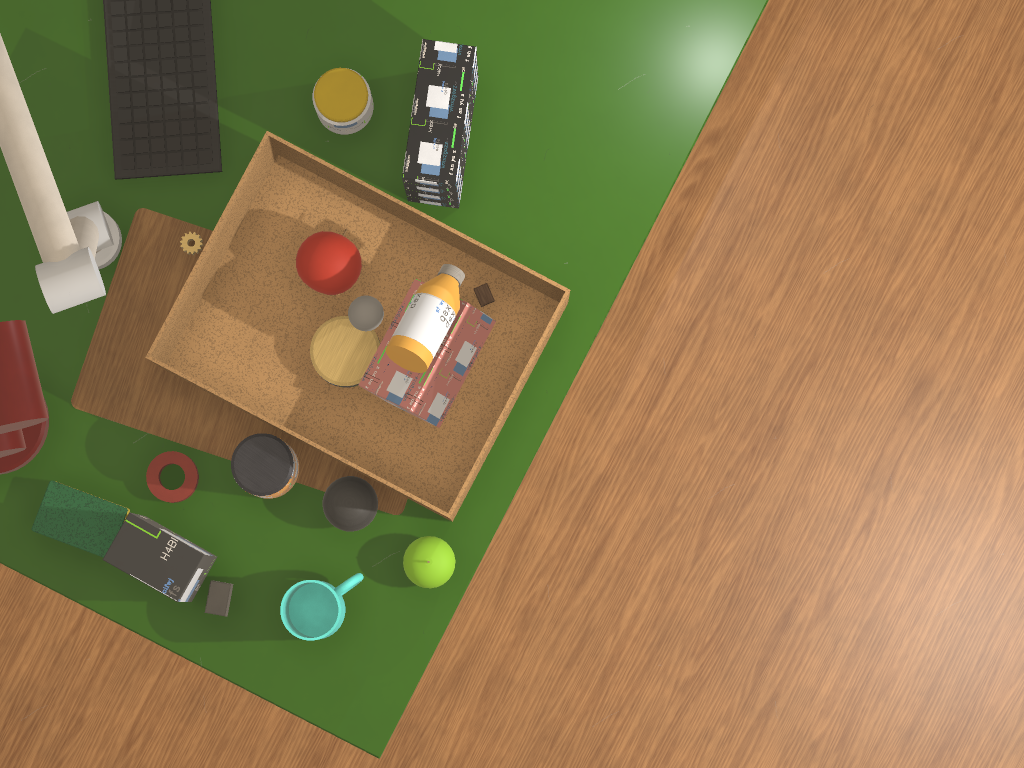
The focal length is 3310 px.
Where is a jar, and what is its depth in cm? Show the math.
Location: (343, 101)
Opposite edges: (316, 110), (370, 92)
Size in pixels = √((370 - 316)² + (110 - 92)²) = 57 px
Actual size ≈ 6.8 cm
Depth = focal length × actual size / size in pixels = 3310 × 6.8 / 57 = 394.9 cm
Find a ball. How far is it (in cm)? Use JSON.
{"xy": [365, 313], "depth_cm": 393.7}
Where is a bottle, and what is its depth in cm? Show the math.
Location: (426, 321)
Opposite edges: (402, 366), (455, 267)
Size in pixels = √((455 - 402)² + (366 - 267)²) = 112 px
Actual size ≈ 13.5 cm
Depth = focal length × actual size / size in pixels = 3310 × 13.5 / 112 = 399.0 cm
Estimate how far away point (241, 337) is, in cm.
400.8
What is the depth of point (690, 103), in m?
4.032
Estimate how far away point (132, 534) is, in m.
3.824
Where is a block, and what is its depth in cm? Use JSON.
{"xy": [484, 295], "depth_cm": 399.5}
